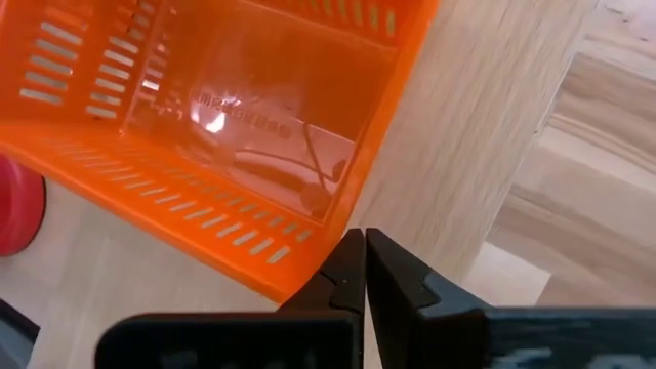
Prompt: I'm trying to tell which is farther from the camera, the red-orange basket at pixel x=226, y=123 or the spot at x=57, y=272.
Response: the spot at x=57, y=272

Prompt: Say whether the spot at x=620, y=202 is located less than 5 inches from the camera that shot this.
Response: no

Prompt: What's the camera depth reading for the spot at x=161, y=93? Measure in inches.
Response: 7 inches

